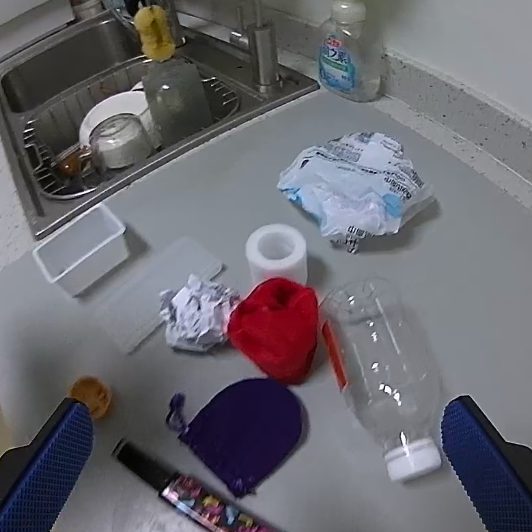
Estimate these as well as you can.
Q: For grasp planning, which is the physically smaller object: the plastic bag at (357, 182) or the white foam cylinder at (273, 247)?
A: The white foam cylinder
Q: Would you say the red cloth at (273, 324) is narrower than 3.9 cm? Write 1 for yes and 0 for no.
A: 0
Q: The white foam cylinder stays put; if you carried the plastic bag at (357, 182) there, would you move it right or left across the image?
A: Left
Q: To bring the plastic bag at (357, 182) to the red cloth at (273, 324), is the motion to the right or to the left in the image?
A: Left
Q: Using the red cloth at (273, 324) as the origin, is the plastic bag at (357, 182) up or down along the image's vertical axis?
A: Up
